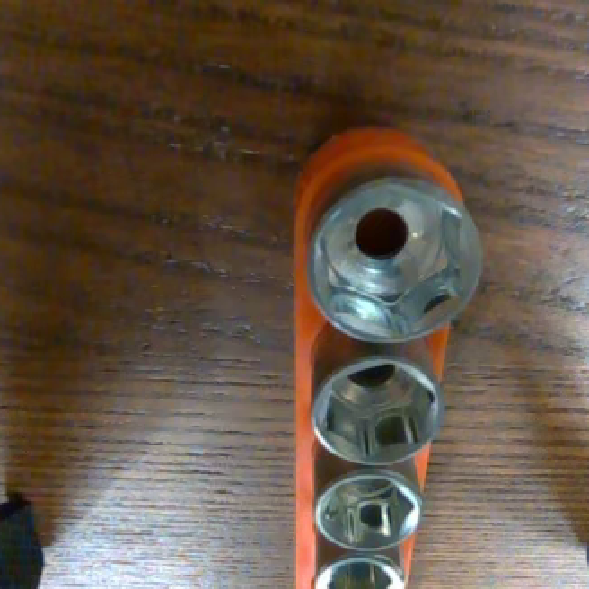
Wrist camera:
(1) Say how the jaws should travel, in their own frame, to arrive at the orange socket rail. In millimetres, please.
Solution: Right: 7 millimetres, up: 62 millimetres and back: 8 millimetres.
